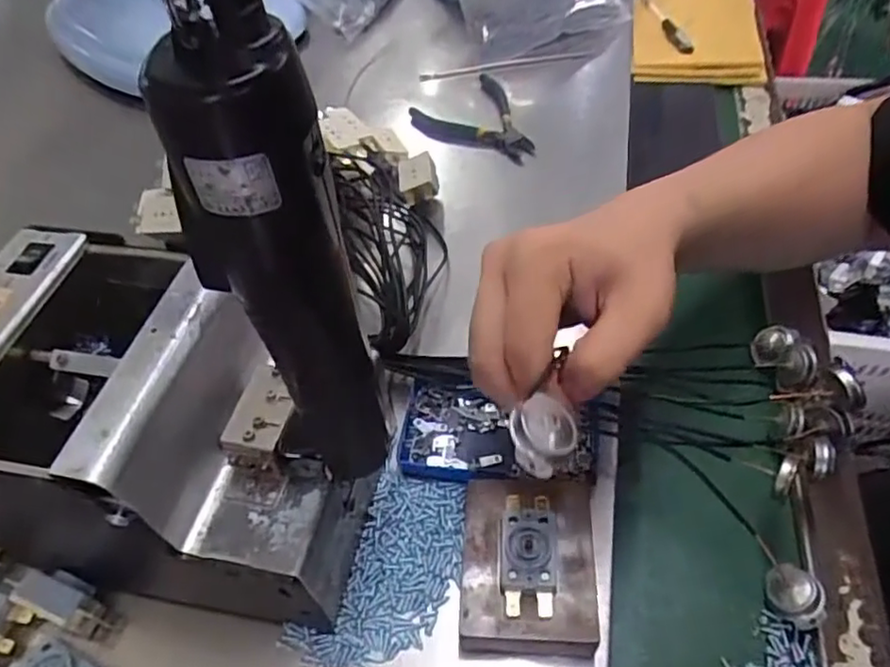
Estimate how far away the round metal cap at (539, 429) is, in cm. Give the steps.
Edge pixels: (543, 391), (543, 479)
Physical size across the view: about 3.3 cm
Size in pixels = 479 - 391 = 88 px
Focal length: about 650 px
Depth = focal length * physical size / size in pixels = 650 * 3.3 / 88 = 24.4 cm
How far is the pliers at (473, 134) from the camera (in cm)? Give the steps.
Edge pixels: (484, 73), (529, 155)
Physical size across the view: about 8.2 cm
Size in pixels = sqrt((529 - 484)^2 + (155 - 73)^2) = 94 px
Depth = focal length * physical size / size in pixels = 650 * 8.2 / 94 = 56.7 cm
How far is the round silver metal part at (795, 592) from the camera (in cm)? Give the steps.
Edge pixels: (796, 566), (796, 627)
Physical size across the view: about 3.2 cm
Size in pixels = 627 - 566 = 61 px
Depth = focal length * physical size / size in pixels = 650 * 3.2 / 61 = 34.1 cm
